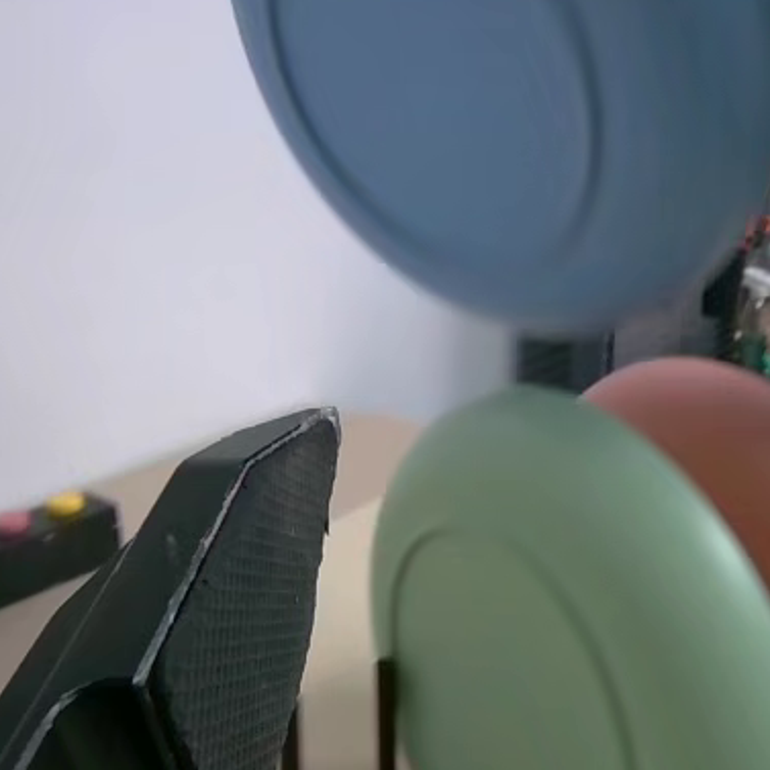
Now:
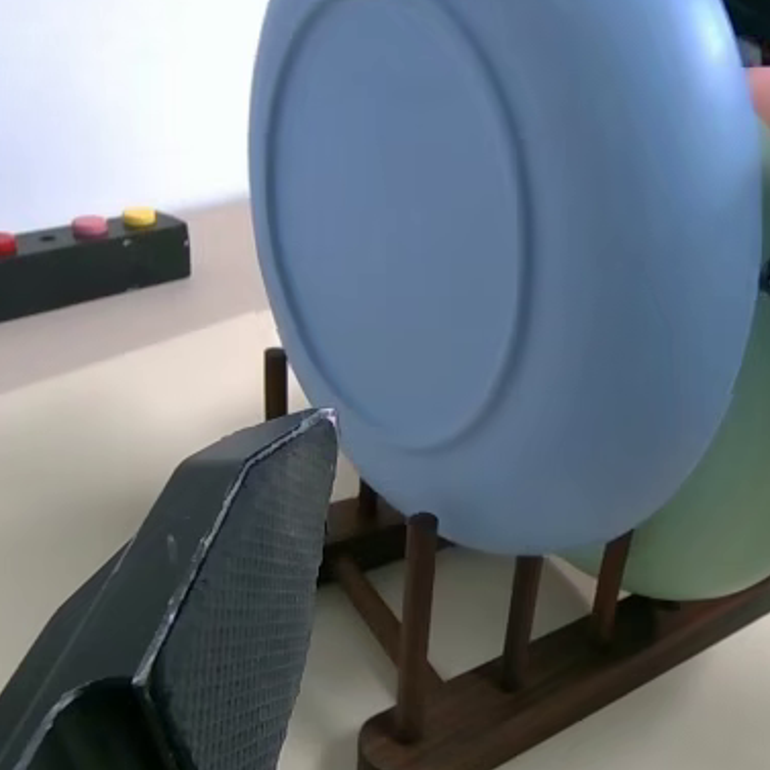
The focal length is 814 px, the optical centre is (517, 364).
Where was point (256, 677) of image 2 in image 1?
on the gripper
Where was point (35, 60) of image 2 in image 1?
out of view
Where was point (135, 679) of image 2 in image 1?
on the gripper
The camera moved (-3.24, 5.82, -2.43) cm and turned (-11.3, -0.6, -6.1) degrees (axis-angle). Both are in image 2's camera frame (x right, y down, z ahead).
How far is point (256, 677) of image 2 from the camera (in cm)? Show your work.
Match in image 1: it moves with the camera, so can't triangulate
Depth by eye ~ 7.3 cm
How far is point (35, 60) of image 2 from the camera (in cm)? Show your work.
Match in image 1: out of view, so can't triangulate
Depth by eye ~ 58.3 cm
